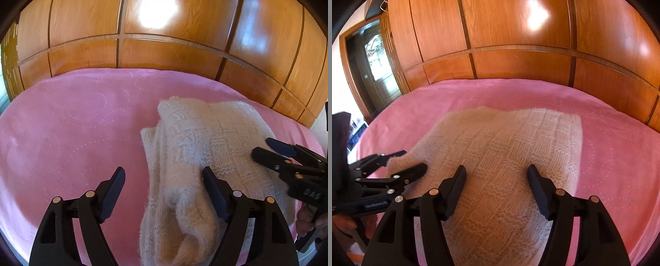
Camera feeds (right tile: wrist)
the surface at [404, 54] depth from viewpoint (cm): 57.2
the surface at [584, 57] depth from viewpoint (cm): 25.8
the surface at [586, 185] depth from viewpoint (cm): 13.0
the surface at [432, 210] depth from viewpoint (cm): 6.0
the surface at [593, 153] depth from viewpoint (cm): 15.7
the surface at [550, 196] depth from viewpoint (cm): 7.7
